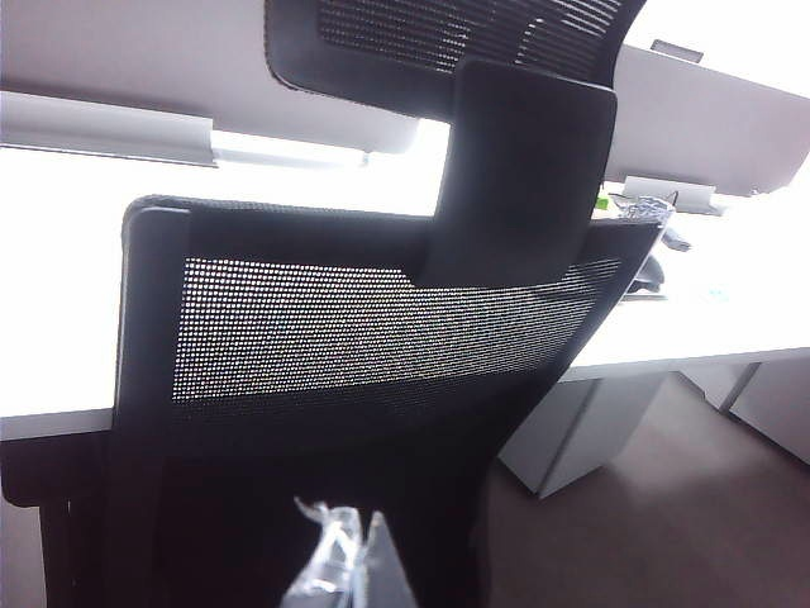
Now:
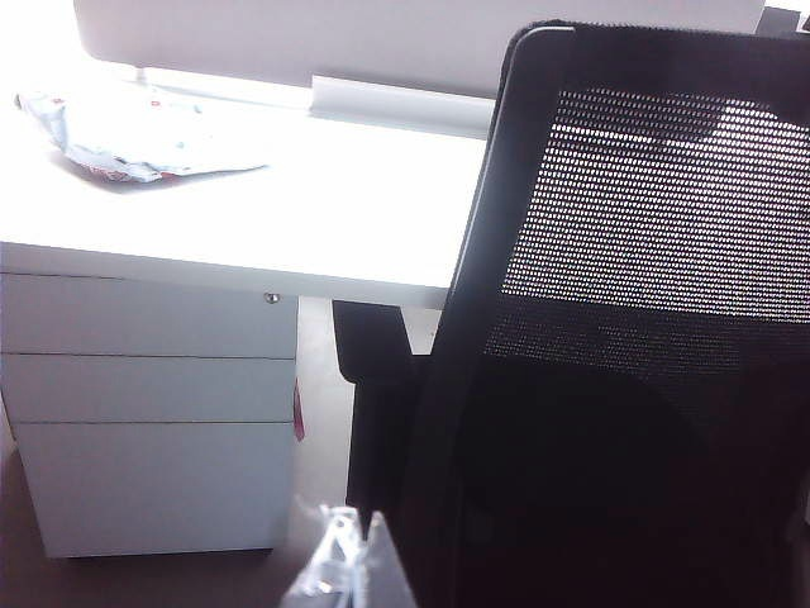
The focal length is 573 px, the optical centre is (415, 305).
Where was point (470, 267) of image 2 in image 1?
[131, 391]
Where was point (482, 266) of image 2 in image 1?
[145, 389]
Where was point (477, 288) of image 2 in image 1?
[144, 406]
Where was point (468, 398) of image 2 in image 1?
[163, 487]
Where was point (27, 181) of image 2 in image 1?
out of view
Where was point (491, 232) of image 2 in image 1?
[146, 362]
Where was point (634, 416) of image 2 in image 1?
[330, 460]
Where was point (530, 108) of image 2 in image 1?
[158, 264]
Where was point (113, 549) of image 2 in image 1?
out of view
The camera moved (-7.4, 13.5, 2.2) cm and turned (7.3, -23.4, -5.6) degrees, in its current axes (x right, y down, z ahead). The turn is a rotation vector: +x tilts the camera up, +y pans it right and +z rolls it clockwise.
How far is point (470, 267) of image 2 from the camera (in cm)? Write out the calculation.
Match in image 1: (131, 391)
Lens distortion: small
Without the rotation = (131, 391) rotated by (-7.3, 23.4, 5.6) degrees = (372, 440)
Parallax in y = 440 − 267 = 173 px
Pixels from centre = 440 − 305 = 135 px
Depth = (focal length × move down − pixels from centre × move ahead) / parallax = (573 × 13.5 − 135 × 2.2) / 173 = (7735.5 − 297) / 173 = 7438.5 / 173 = 43.0 cm
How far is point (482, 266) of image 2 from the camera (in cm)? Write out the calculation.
Match in image 1: (145, 389)
Lens distortion: small
Without the rotation = (145, 389) rotated by (-7.3, 23.4, 5.6) degrees = (384, 440)
Parallax in y = 440 − 266 = 174 px
Pixels from centre = 440 − 305 = 135 px
Depth = (focal length × move down − pixels from centre × move ahead) / parallax = (573 × 13.5 − 135 × 2.2) / 174 = (7735.5 − 297) / 174 = 7438.5 / 174 = 42.8 cm
